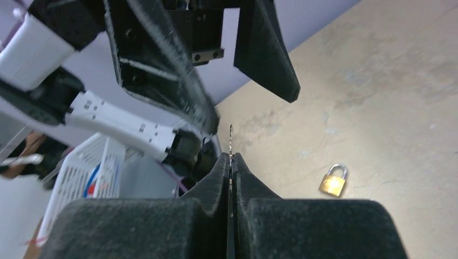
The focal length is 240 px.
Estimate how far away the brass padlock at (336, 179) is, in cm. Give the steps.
Actual size ≈ 3.4 cm
Edge pixels: (325, 175), (344, 182)
Size in pixels = sqrt((344 - 325)^2 + (182 - 175)^2) = 20 px
Depth = focal length * actual size / size in pixels = 240 * 3.4 / 20 = 40.8 cm
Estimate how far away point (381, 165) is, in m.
0.384
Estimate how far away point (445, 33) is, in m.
0.447
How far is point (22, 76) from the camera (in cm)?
34.0
